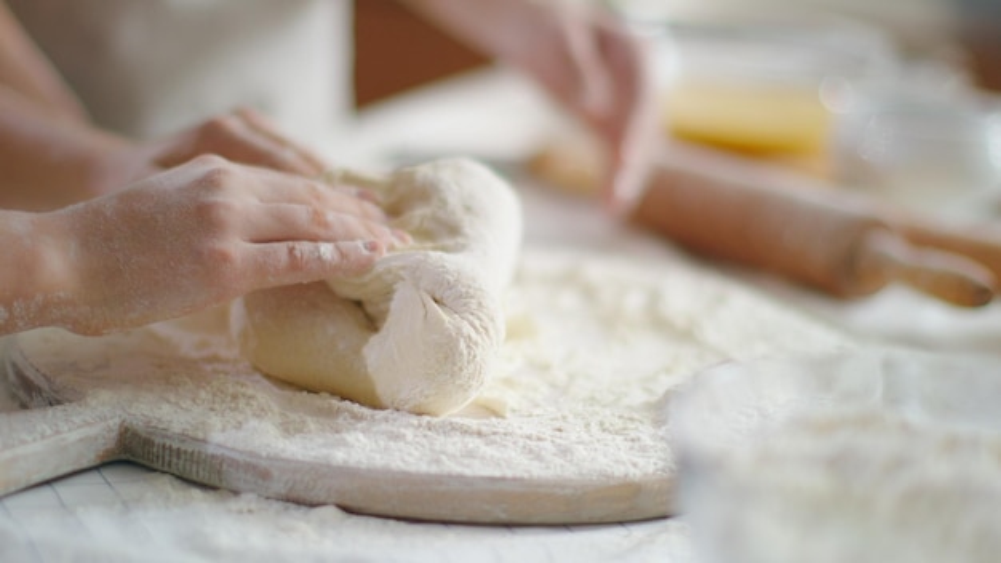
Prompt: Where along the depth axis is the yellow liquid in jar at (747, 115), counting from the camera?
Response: around 129.0 centimeters

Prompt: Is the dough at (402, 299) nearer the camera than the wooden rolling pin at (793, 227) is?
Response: yes

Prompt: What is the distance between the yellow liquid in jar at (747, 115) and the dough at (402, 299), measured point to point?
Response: around 59.4 centimeters

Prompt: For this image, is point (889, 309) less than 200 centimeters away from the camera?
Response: yes

